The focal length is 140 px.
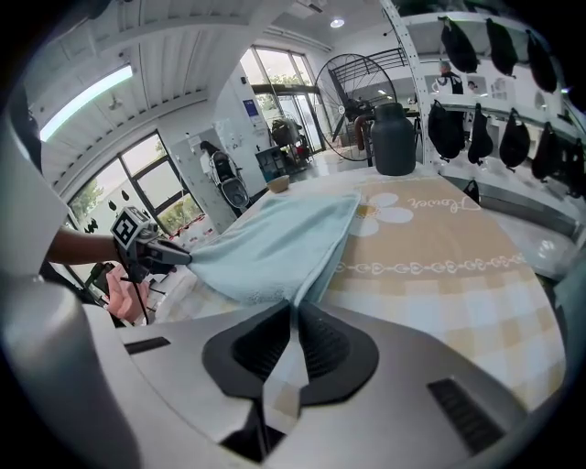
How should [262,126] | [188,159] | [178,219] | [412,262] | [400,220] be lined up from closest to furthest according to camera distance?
[412,262] → [400,220] → [188,159] → [178,219] → [262,126]

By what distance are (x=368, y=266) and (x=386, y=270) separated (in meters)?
0.03

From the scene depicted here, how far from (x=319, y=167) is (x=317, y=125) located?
3101 millimetres

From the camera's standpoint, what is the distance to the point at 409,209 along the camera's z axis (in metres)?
0.23

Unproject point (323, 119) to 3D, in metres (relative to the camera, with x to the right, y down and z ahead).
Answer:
(1.144, -4.547, 4.581)

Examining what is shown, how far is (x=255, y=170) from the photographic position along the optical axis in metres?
2.86

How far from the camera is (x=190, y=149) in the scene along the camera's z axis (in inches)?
74.91

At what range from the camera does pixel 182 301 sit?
23.3 cm

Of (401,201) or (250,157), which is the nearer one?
(401,201)

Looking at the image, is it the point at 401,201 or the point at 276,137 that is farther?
the point at 276,137

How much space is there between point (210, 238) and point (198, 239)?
24.9 cm

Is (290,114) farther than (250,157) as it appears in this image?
Yes

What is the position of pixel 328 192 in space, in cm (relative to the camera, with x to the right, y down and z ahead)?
(10.5, -12.6, 42.2)

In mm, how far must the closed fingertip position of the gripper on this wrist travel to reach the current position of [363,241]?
164

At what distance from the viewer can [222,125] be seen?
7.420 ft

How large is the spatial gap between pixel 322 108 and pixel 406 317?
22.278 ft

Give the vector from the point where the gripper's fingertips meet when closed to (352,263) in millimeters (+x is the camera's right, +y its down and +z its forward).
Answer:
(90, -9, 80)

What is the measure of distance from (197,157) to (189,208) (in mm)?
1236

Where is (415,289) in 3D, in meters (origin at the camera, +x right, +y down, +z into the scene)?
(0.137, 0.066, 0.121)

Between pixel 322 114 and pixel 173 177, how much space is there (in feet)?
18.38

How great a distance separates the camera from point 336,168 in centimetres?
243.1

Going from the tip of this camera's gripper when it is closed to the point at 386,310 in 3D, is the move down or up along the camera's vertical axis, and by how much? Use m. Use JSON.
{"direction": "down", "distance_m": 0.030}

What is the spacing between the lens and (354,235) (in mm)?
229

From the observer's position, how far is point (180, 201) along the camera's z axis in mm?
2519

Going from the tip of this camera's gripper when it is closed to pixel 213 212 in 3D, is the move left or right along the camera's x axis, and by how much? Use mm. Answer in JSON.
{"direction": "left", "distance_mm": 1599}

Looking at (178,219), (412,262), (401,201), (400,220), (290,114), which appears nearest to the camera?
(412,262)

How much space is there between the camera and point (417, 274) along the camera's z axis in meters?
0.13
